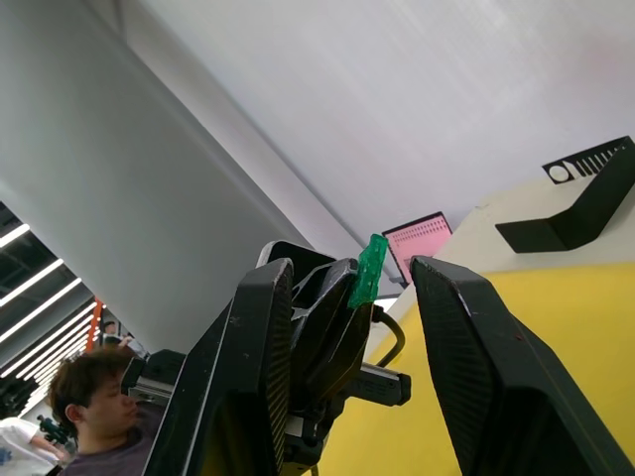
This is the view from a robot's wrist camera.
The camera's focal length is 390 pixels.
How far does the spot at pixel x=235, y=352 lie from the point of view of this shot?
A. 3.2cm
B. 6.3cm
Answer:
B. 6.3cm
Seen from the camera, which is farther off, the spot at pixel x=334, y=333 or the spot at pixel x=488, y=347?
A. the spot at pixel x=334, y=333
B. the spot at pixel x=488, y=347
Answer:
A. the spot at pixel x=334, y=333
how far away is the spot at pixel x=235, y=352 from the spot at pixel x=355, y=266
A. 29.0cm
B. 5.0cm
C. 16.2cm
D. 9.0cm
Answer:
B. 5.0cm
